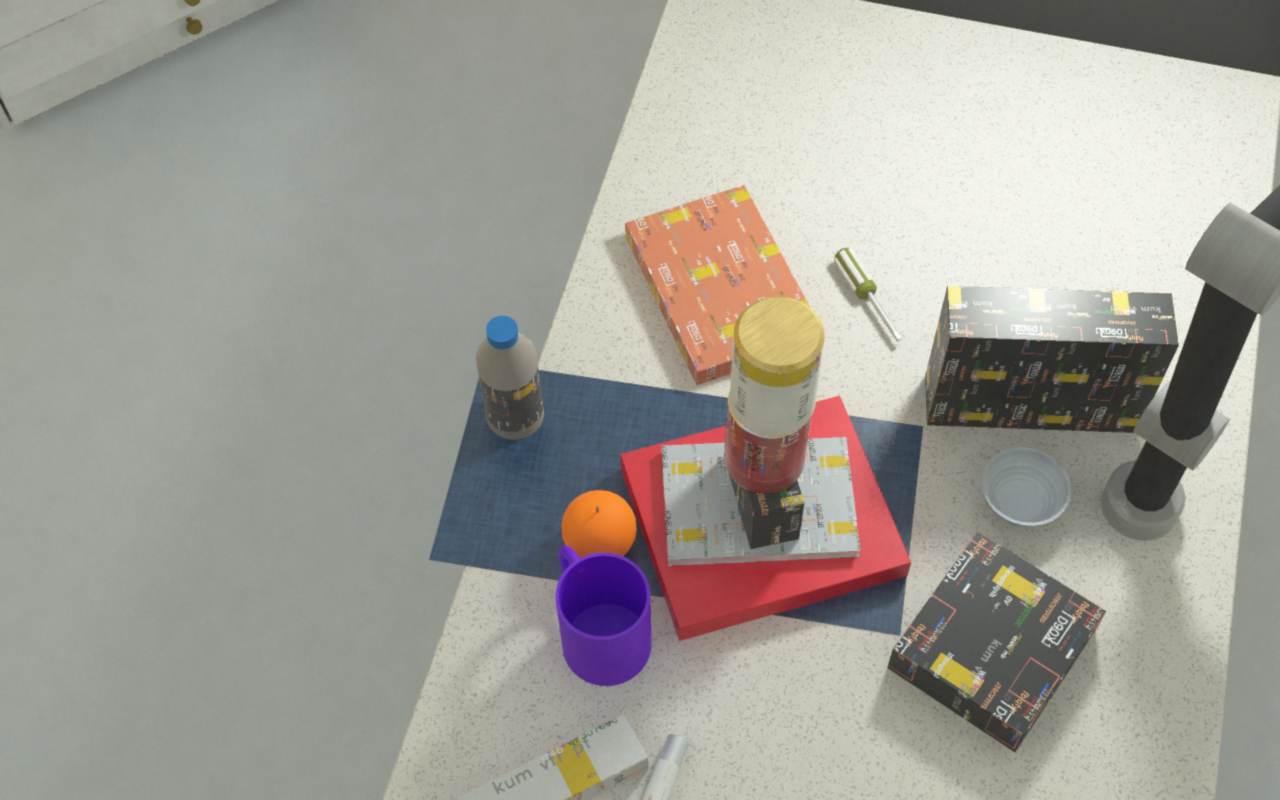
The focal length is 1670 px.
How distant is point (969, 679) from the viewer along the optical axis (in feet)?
4.935

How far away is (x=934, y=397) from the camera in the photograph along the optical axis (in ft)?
5.406

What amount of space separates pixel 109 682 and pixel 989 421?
128.8cm

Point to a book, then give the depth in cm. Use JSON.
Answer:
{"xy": [718, 518], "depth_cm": 159.5}

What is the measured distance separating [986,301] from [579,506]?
0.432 m

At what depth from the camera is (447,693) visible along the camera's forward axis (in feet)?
5.100

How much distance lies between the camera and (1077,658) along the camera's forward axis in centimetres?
156.0

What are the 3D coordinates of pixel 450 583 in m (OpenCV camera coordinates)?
(-0.267, 0.259, 2.350)

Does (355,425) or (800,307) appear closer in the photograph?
(800,307)

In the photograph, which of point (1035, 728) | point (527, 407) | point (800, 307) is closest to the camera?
point (800, 307)

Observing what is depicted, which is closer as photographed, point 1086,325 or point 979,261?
point 1086,325

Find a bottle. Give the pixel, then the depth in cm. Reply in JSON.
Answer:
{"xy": [509, 380], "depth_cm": 159.9}

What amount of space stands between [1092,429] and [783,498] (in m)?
0.371

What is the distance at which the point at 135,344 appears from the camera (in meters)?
2.568

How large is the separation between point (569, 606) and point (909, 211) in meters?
0.611

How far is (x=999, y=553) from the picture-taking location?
1569 millimetres

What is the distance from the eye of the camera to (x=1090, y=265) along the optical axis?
179.6 centimetres

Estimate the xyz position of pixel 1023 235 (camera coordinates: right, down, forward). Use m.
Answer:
(0.419, -0.180, 1.818)

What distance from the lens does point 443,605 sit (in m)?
2.332
